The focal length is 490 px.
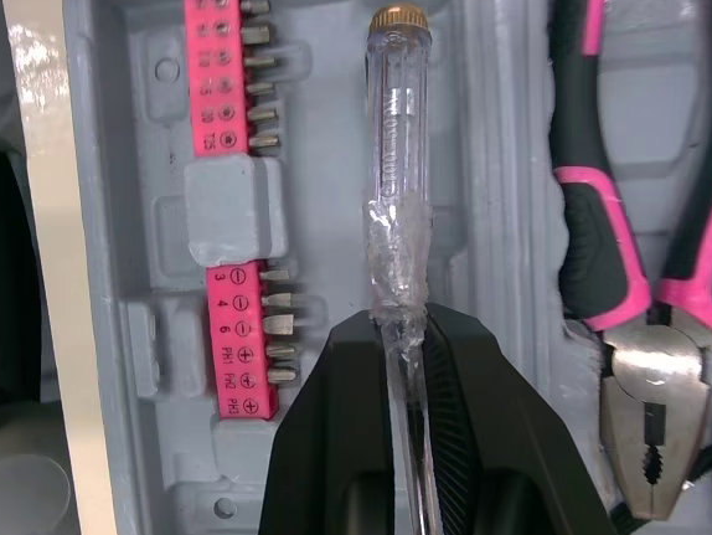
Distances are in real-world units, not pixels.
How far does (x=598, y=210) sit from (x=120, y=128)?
13.9 centimetres

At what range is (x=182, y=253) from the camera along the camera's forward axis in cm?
15.6

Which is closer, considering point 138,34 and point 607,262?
point 607,262

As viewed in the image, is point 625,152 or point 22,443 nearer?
point 625,152

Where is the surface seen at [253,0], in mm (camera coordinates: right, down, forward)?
(-30, -77, 140)

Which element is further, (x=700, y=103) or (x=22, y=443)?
(x=22, y=443)

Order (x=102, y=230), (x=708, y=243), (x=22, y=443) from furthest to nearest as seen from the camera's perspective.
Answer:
(x=22, y=443) > (x=102, y=230) > (x=708, y=243)

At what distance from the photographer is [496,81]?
0.129 metres

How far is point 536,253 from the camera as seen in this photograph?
131 mm

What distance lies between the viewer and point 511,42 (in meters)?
0.128

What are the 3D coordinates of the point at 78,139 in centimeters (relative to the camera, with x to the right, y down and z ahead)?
(-8.2, -3.8, 14.2)

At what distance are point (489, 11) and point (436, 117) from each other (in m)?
0.029

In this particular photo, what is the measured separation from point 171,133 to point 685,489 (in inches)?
7.26

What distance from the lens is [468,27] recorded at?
12.8 centimetres

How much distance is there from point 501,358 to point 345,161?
85 millimetres

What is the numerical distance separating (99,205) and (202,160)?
0.112 ft

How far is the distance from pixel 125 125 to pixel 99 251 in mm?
39

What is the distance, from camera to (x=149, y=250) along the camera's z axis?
155 mm

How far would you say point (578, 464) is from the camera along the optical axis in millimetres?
60

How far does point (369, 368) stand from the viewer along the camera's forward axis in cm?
7.2

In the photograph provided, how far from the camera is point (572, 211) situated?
0.131 metres

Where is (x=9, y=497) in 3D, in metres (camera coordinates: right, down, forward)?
(-0.180, 0.119, 0.245)

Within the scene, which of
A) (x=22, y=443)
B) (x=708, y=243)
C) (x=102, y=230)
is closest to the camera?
(x=708, y=243)
